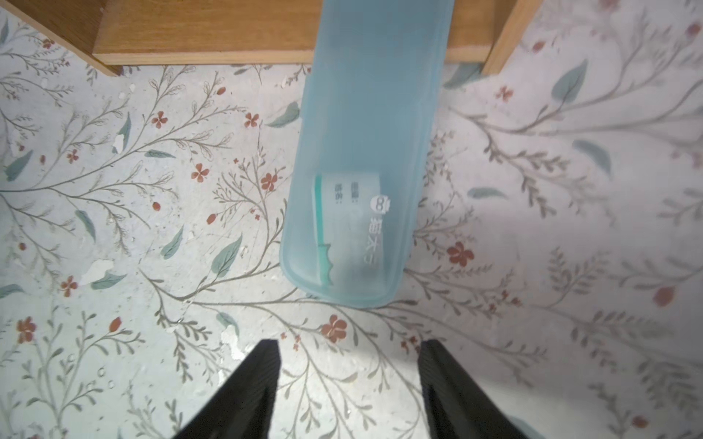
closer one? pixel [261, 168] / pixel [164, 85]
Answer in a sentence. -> Between pixel [261, 168] and pixel [164, 85], the one that comes first in depth is pixel [261, 168].
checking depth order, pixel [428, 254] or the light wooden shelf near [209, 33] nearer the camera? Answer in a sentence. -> In the depth comparison of pixel [428, 254] and the light wooden shelf near [209, 33], the closer one is pixel [428, 254].
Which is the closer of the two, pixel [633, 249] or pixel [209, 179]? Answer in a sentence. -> Of pixel [633, 249] and pixel [209, 179], the camera is closer to pixel [633, 249].
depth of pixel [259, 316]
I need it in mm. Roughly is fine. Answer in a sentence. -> Measured from the camera, pixel [259, 316] is 165 millimeters away.
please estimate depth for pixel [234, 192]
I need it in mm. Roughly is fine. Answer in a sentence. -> Seen from the camera, pixel [234, 192] lies at a depth of 185 millimeters.
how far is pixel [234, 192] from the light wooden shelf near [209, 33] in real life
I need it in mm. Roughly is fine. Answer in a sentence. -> Between the light wooden shelf near [209, 33] and pixel [234, 192], the distance is 115 millimeters.
